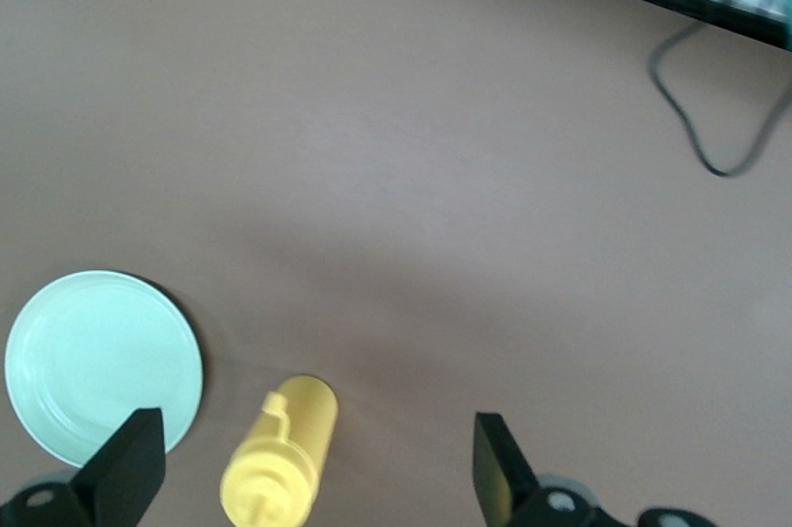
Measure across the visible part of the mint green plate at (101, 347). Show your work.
True size ≈ 19.4 cm
Edge pixels: (6, 381), (197, 349)
Size in pixels = √((197 − 6)² + (381 − 349)²) = 194 px
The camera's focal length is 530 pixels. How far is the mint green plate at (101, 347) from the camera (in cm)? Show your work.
Distance from the camera = focal length × true size / size in pixels = 530 × 19.4 / 194 = 53.0 cm
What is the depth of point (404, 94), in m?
0.496
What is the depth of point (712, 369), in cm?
48.6
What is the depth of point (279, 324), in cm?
51.6
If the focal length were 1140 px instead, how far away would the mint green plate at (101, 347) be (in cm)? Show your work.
Distance from the camera = focal length × true size / size in pixels = 1140 × 19.4 / 194 = 114.0 cm
